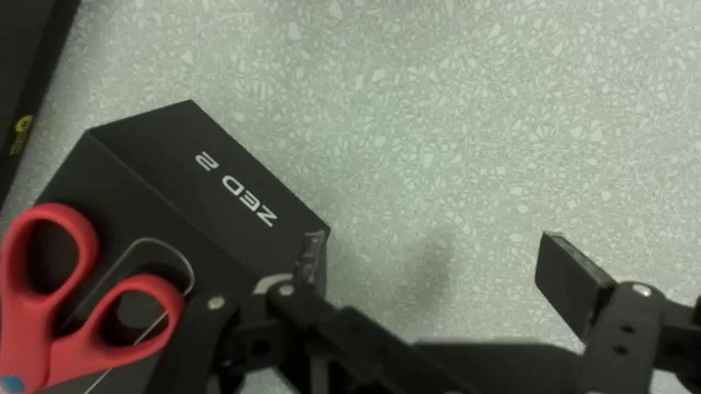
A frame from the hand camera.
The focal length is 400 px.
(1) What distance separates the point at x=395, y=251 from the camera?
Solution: 9 inches
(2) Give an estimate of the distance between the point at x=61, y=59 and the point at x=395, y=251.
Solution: 8 inches
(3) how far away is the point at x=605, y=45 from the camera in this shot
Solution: 7 inches
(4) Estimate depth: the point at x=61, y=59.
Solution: 8 inches
